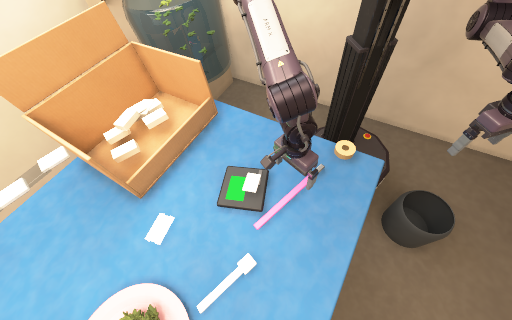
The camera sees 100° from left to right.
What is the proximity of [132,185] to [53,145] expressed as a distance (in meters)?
1.07

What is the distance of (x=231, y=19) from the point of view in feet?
5.89

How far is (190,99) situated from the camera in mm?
1003

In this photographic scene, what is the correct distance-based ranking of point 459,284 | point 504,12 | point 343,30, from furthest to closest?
point 343,30 → point 459,284 → point 504,12

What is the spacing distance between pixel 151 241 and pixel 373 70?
110.0 cm

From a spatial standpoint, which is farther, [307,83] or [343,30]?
[343,30]

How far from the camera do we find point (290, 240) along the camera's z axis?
0.65 metres

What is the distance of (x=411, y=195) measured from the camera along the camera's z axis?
1.26 metres

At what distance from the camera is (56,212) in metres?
0.79

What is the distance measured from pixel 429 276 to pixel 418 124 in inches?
41.64

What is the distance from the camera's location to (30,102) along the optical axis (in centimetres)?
71.1

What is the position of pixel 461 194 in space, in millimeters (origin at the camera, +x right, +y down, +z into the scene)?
(1335, 224, 1402)

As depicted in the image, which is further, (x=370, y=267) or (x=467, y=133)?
(x=370, y=267)

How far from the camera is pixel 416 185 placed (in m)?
1.47

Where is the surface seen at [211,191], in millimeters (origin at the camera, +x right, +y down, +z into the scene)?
(-159, 113, 771)

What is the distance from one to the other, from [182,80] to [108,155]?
0.44 m

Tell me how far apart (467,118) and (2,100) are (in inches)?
106.61

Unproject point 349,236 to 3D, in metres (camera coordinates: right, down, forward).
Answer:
(0.278, 0.227, 0.641)

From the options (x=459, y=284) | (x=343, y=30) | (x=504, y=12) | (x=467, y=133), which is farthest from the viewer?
(x=343, y=30)

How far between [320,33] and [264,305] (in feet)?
5.37

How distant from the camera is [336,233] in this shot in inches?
25.58

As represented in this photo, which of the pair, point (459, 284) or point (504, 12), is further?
point (459, 284)

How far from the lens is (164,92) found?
3.574ft
